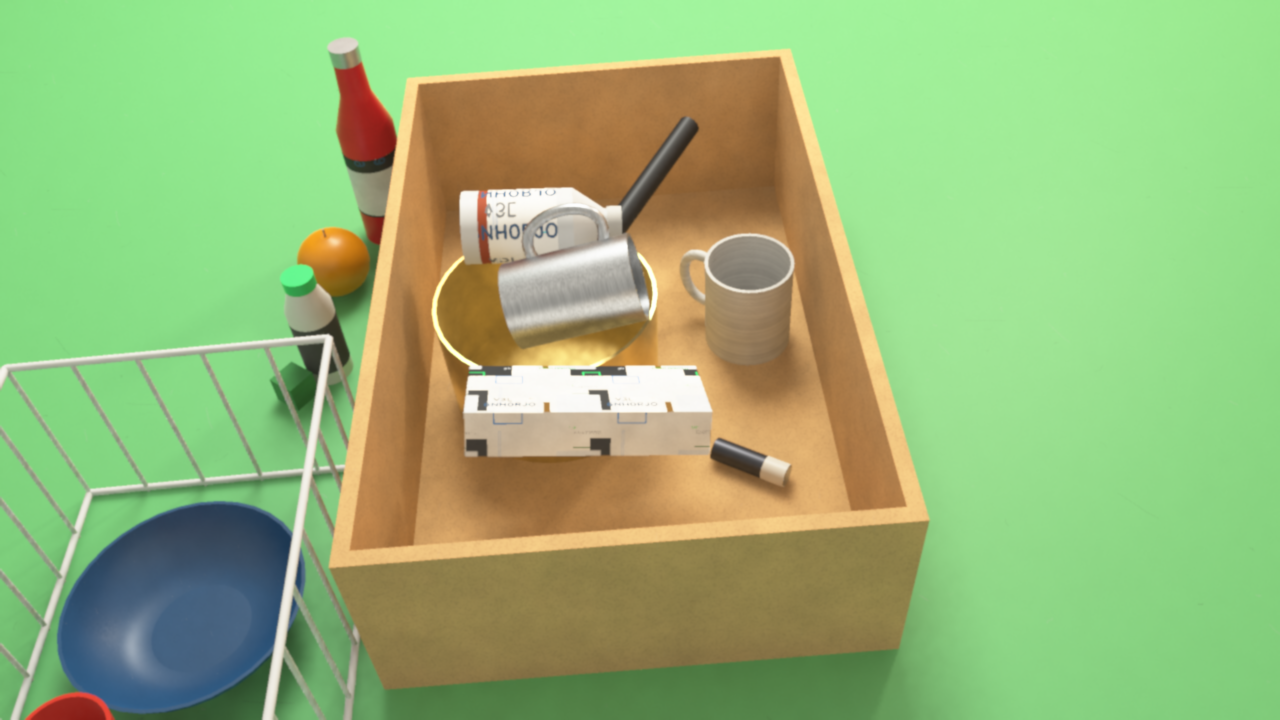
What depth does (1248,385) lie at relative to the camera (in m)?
1.020

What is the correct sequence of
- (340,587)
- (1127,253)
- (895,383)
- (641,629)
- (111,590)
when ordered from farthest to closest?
(1127,253), (895,383), (111,590), (641,629), (340,587)

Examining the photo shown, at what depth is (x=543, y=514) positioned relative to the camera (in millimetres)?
954

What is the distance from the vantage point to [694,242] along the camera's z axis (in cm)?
119.6

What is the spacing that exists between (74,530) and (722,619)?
57.6 centimetres

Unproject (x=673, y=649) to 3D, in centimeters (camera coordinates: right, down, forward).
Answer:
(2.5, 21.9, 83.2)

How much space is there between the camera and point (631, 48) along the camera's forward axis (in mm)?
1487

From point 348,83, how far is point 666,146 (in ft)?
1.056

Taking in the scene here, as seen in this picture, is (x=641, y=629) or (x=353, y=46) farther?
(x=353, y=46)

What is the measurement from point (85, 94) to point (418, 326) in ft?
2.511

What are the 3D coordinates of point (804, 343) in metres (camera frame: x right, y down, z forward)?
(0.162, -0.016, 1.082)

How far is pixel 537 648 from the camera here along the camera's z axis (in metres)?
0.819

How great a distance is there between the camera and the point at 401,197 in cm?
100.3

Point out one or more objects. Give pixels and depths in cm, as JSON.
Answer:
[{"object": "cube", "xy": [296, 385], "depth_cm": 104.1}]

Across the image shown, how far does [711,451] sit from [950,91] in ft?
2.188

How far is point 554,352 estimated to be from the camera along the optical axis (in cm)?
108.5

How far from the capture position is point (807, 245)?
1.059 m

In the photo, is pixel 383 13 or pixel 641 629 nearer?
pixel 641 629
